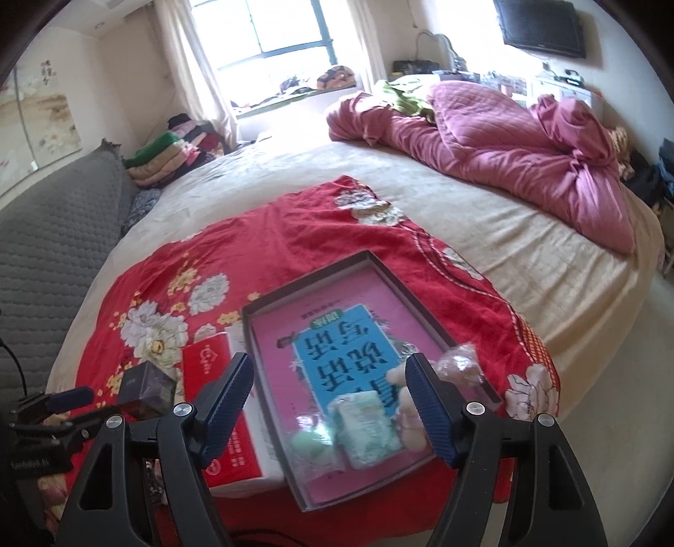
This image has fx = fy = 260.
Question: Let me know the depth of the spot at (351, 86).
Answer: Approximately 92.3 inches.

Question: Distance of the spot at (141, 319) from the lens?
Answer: Approximately 19.6 inches.

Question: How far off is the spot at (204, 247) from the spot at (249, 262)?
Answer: Approximately 7.4 inches.

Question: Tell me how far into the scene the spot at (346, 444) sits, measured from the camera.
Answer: Approximately 8.1 inches.

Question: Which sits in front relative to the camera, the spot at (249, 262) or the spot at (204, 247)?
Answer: The spot at (249, 262).

